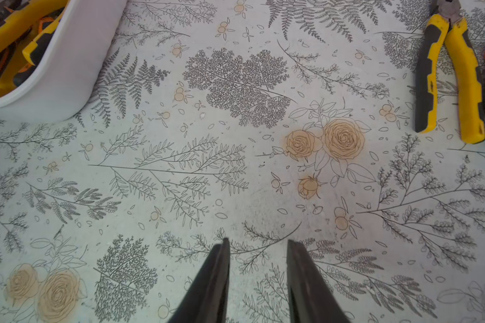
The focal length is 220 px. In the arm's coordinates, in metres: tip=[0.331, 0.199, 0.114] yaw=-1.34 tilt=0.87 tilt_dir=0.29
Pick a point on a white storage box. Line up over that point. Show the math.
White storage box: at (53, 93)
Where the gripper would land: (264, 245)
Gap right in the image ~ -0.201 m
Gap up in the image ~ 0.123 m
Image right, in the arm's axes = (cos(yaw), sin(yaw)) = (cos(-1.34), sin(-1.34)) = (0.229, -0.973)
Image up, in the arm's axes = (-sin(yaw), cos(yaw)) = (0.973, 0.229)
Move = gap right * image right + gap up * image up = -0.201 * (0.229, -0.973) + 0.123 * (0.973, 0.229) = (0.074, 0.224) m
Goal = tip + move = (0.331, 0.199) + (0.074, 0.224) = (0.405, 0.423) m
Length of the move = sqrt(0.074**2 + 0.224**2) = 0.236 m
Lined up to begin with (within 0.02 m)? 0.236 >= 0.02, so no
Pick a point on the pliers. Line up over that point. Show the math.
Pliers: at (447, 25)
Where the gripper would land: (264, 245)
Gap right in the image ~ 0.189 m
Gap up in the image ~ 0.192 m
Image right, in the arm's axes = (cos(yaw), sin(yaw)) = (cos(-1.34), sin(-1.34)) = (0.229, -0.973)
Image up, in the arm's axes = (-sin(yaw), cos(yaw)) = (0.973, 0.229)
Move = gap right * image right + gap up * image up = 0.189 * (0.229, -0.973) + 0.192 * (0.973, 0.229) = (0.230, -0.140) m
Goal = tip + move = (0.331, 0.199) + (0.230, -0.140) = (0.561, 0.059) m
Length of the move = sqrt(0.230**2 + (-0.140)**2) = 0.269 m
Lined up to begin with (within 0.02 m)? 0.269 >= 0.02, so no
